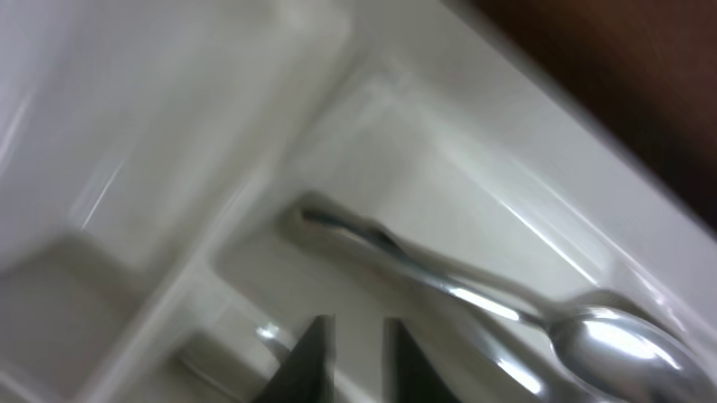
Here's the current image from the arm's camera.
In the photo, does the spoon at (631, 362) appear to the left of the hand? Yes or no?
No.
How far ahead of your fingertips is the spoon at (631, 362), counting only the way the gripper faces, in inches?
2 in along the approach axis.
